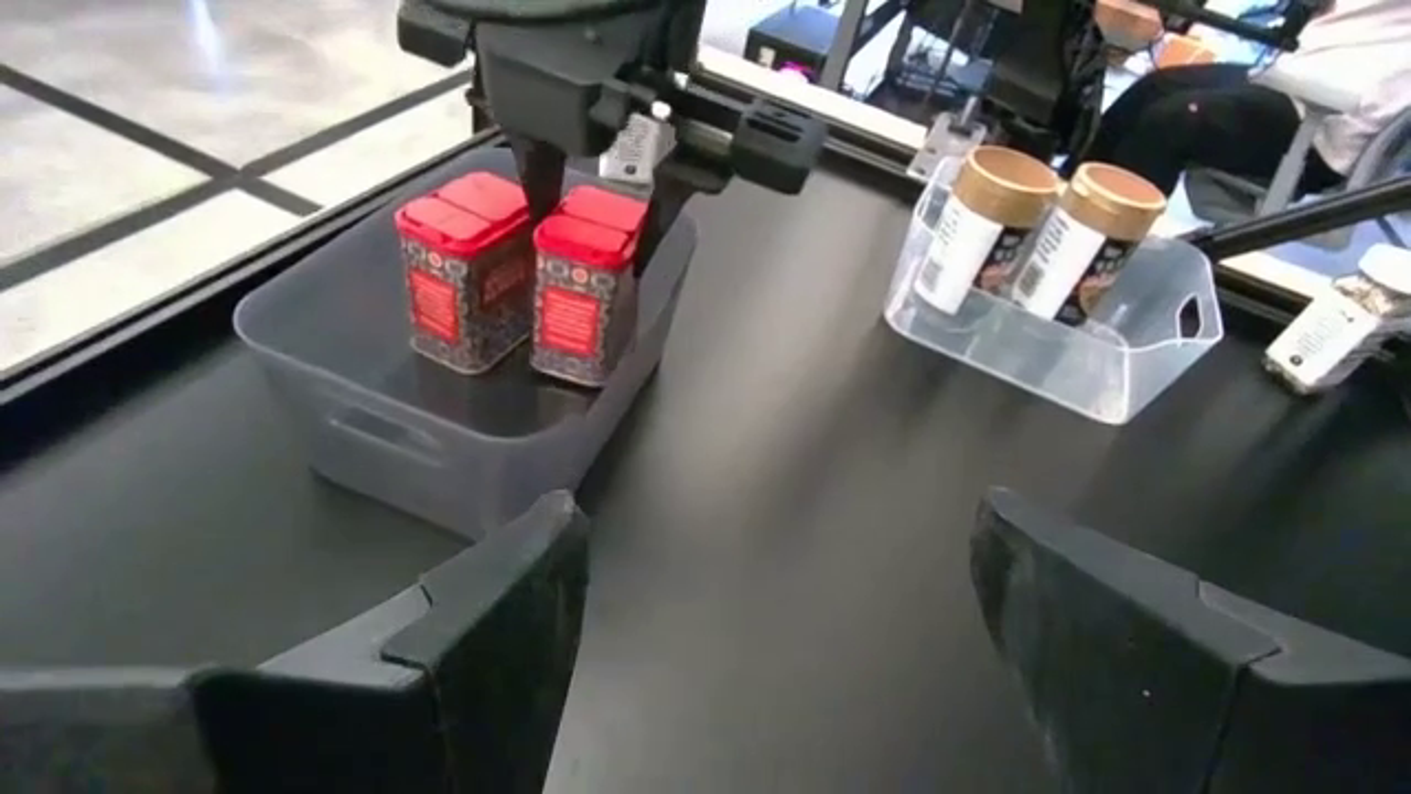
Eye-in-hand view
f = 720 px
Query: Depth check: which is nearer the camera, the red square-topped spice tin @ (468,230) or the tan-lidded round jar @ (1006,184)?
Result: red square-topped spice tin
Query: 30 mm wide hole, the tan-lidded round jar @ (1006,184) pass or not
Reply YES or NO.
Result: NO
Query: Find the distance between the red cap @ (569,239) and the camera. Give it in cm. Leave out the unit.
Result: 32.9
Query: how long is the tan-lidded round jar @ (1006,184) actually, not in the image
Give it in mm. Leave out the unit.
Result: 109
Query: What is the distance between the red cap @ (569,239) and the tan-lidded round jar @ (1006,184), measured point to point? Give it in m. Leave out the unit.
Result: 0.267
